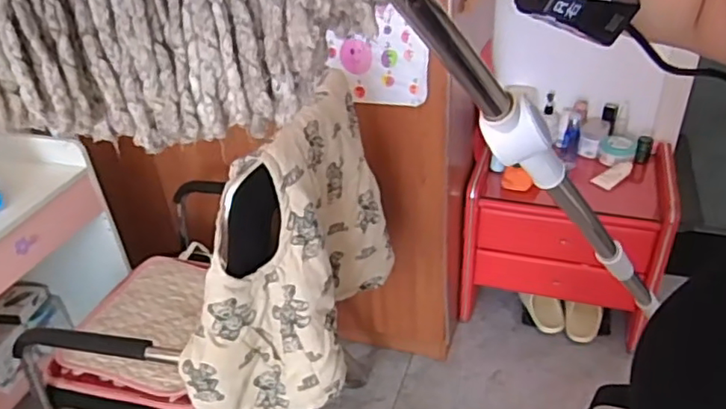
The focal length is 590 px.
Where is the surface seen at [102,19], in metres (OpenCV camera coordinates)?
(-0.098, -0.070, 0.232)

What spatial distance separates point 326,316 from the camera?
3.059 feet

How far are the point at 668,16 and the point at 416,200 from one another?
1.041 meters

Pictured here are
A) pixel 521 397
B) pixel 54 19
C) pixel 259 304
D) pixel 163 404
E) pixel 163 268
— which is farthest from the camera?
pixel 521 397

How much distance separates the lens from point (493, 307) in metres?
1.859

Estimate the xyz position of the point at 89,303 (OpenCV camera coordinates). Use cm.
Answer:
(-74.6, 27.1, 163.1)

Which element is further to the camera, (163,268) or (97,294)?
(97,294)

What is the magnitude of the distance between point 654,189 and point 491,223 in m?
0.443

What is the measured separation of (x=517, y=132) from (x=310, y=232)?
0.473 m

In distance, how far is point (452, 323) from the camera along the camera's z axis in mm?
1639

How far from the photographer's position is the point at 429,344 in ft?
5.621

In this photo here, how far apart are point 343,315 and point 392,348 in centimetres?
17.7

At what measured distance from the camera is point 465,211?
160.8cm

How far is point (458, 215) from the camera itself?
1.610 m

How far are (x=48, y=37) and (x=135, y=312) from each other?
1.165m

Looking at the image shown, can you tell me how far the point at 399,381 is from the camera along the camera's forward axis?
5.443ft

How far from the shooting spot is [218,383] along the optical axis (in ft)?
2.955

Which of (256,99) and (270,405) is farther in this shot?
(270,405)

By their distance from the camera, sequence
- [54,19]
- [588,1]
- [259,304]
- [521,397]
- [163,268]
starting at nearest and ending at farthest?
[54,19] < [588,1] < [259,304] < [163,268] < [521,397]

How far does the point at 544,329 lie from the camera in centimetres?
175.0

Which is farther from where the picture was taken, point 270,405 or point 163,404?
point 163,404

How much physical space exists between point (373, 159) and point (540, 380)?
2.641 feet

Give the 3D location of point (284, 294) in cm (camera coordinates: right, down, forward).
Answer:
(-11.6, 13.5, 88.8)
